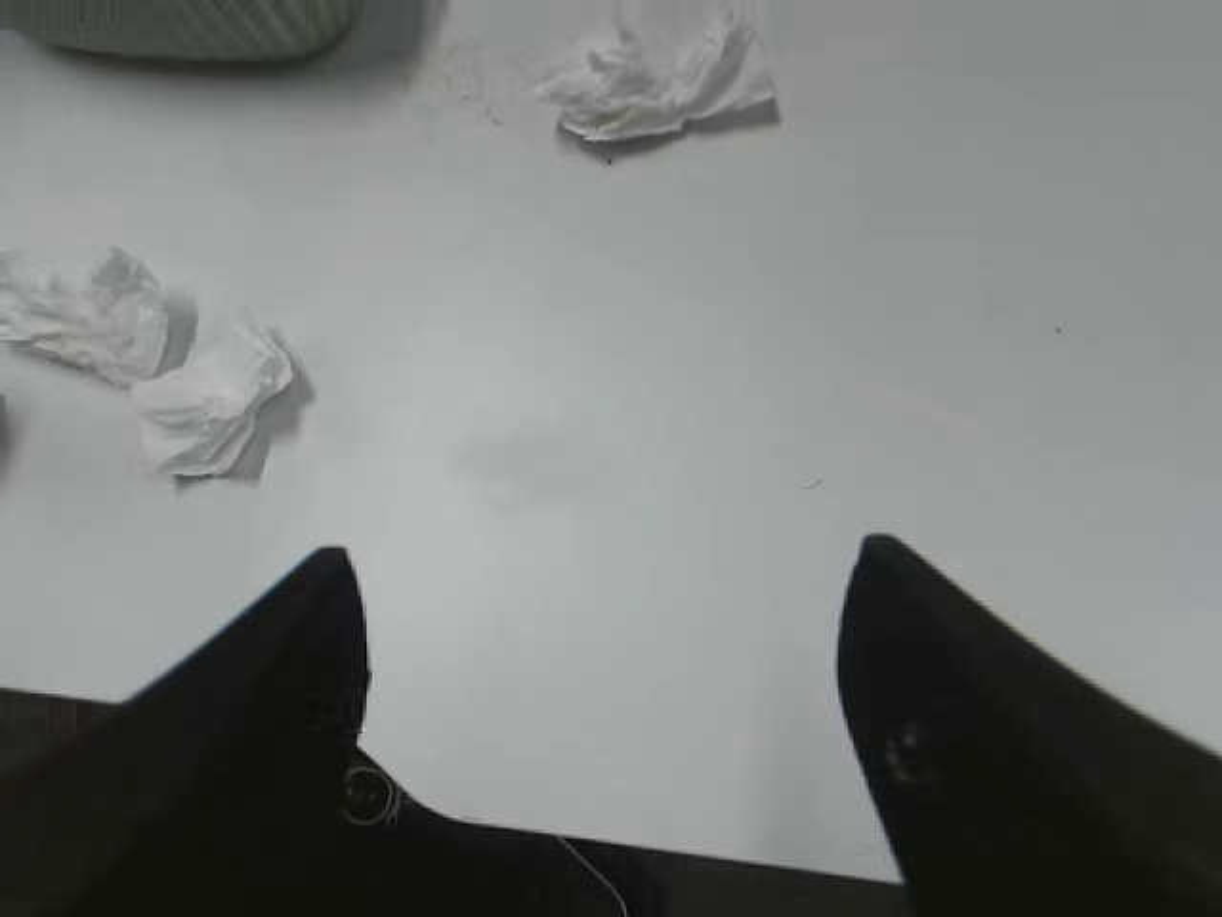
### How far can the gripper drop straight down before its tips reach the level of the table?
251 mm.

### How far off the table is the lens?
374 mm.

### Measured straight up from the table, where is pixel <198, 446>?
17 mm.

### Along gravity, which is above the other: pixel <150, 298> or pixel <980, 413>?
Pixel <150, 298>.

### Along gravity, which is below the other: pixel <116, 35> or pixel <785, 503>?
Pixel <785, 503>.

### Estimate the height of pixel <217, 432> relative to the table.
16 mm.

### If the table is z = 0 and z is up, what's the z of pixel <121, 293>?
26 mm.

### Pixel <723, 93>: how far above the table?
16 mm.

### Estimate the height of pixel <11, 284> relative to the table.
30 mm.

